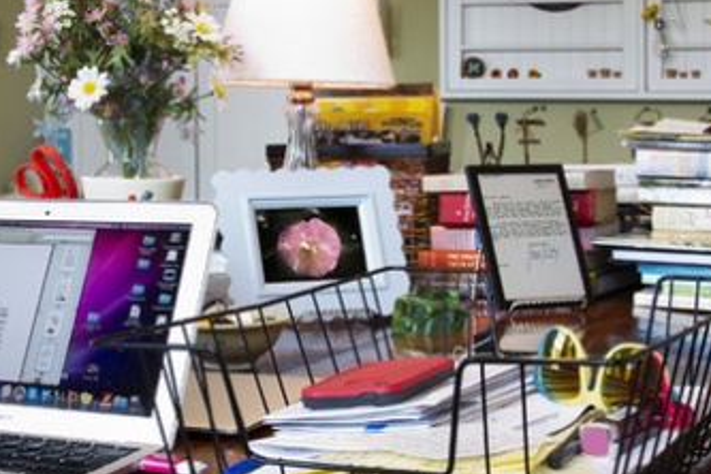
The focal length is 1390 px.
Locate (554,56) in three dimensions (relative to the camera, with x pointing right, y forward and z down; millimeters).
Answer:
(673, 4738, -613)

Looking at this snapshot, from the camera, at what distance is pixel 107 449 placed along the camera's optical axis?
1092 millimetres

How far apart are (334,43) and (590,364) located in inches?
54.4

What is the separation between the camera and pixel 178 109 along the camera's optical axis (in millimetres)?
1819

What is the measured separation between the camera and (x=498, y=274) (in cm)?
197

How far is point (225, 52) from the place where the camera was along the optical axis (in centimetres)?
187

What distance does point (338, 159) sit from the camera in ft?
7.73

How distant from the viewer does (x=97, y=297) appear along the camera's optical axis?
3.89ft

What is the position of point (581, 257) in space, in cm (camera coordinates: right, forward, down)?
(34, 209, 3)

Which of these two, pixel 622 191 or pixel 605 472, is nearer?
pixel 605 472

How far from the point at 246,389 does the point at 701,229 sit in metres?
0.97

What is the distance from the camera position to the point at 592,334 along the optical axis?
5.84ft

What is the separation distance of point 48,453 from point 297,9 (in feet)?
3.79

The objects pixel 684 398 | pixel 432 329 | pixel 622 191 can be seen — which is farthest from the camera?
pixel 622 191

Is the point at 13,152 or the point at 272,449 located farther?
the point at 13,152

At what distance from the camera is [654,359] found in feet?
2.95

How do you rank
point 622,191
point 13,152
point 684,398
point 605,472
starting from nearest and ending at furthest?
point 605,472, point 684,398, point 622,191, point 13,152

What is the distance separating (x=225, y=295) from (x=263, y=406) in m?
0.55

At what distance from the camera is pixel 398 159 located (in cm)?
230

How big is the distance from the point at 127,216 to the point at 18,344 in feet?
0.48

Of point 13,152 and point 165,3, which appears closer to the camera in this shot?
point 165,3

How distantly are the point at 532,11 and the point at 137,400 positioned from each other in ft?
12.6

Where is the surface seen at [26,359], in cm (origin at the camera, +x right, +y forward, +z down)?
(-28, 118, 11)
